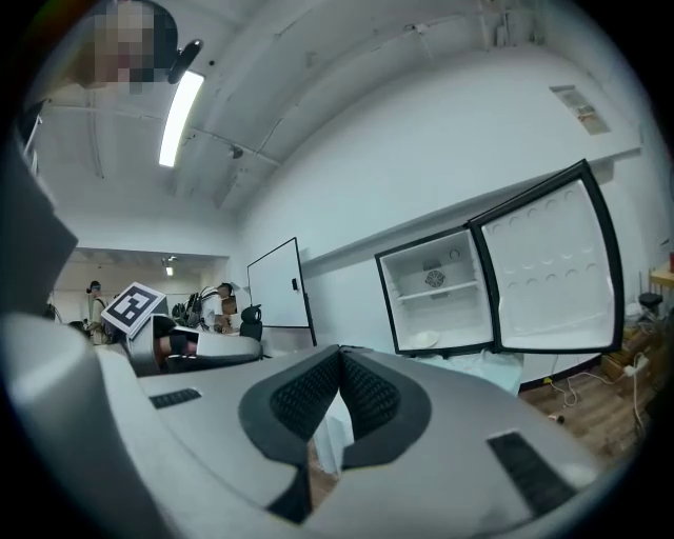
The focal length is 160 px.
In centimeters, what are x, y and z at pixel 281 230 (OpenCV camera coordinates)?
(-74.4, -49.8, 202.1)

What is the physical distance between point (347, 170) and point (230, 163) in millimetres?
2100

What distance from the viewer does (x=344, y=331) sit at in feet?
5.104

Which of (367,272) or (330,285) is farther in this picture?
(330,285)

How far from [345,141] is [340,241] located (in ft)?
3.633

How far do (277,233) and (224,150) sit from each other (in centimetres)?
159.0

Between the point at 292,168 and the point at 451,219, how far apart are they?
2040 mm

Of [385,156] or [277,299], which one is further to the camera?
[277,299]

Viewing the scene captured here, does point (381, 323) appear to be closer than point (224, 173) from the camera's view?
Yes

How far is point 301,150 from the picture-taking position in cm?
187.5

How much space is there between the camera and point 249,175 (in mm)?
2236

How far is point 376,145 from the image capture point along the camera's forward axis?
1.224 m

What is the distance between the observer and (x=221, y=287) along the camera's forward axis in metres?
2.117

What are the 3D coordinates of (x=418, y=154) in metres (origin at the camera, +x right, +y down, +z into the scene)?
(0.637, -0.891, 1.014)

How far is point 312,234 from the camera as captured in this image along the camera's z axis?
1664mm

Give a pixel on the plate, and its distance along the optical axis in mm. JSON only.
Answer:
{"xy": [427, 338], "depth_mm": 634}

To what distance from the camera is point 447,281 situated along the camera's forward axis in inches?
27.35

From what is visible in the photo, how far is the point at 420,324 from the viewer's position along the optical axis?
30.13 inches
